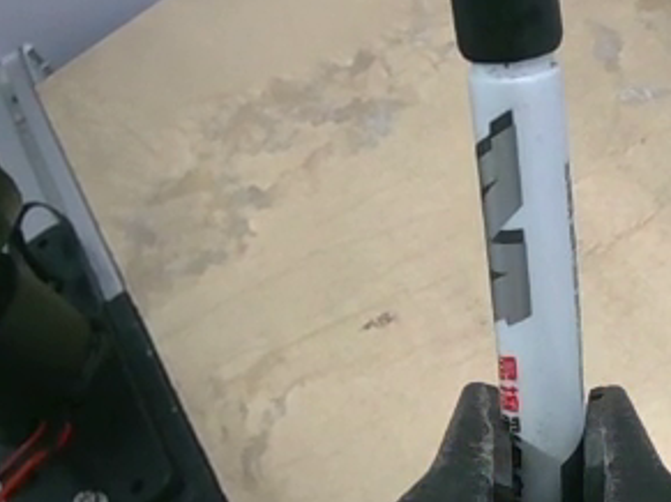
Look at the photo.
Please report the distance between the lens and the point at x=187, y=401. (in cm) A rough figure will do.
Approximately 46 cm.
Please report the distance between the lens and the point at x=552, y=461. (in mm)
Roughly 116 mm from the viewpoint.
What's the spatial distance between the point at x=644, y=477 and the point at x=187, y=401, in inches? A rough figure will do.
Straight line: 15 in.
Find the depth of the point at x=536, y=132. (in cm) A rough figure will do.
I'd say 10 cm.
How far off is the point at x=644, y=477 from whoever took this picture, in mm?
100 mm, roughly.
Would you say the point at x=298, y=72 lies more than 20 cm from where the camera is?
yes
